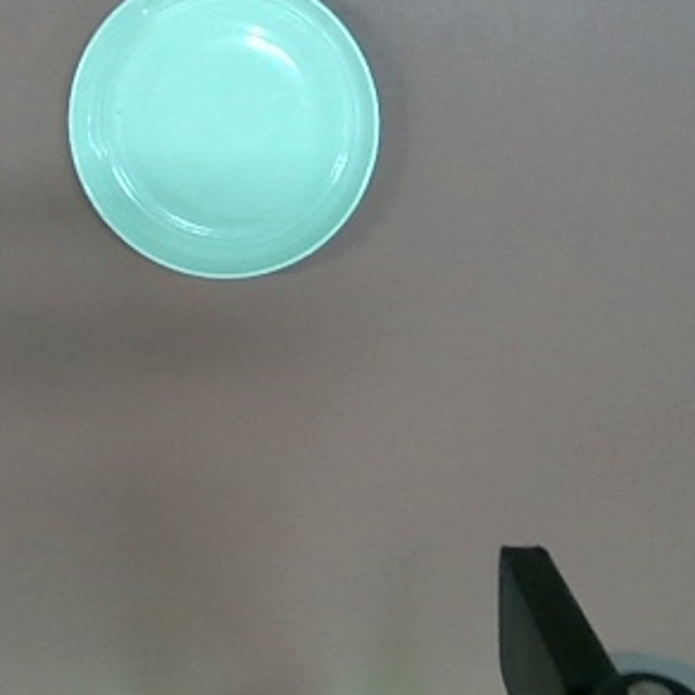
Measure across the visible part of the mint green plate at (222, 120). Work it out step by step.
True size ≈ 19.6 cm
Edges: (70, 122), (377, 122)
Apparent size = 377 - 70 = 307 px
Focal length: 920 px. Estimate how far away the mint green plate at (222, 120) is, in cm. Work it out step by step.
Distance from the camera = focal length × true size / apparent size = 920 × 19.6 / 307 = 58.7 cm
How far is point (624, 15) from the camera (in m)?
0.586
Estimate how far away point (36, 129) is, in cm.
61.7
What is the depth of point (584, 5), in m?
0.586
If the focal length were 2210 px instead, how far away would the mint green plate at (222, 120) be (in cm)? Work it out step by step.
Distance from the camera = focal length × true size / apparent size = 2210 × 19.6 / 307 = 141.1 cm
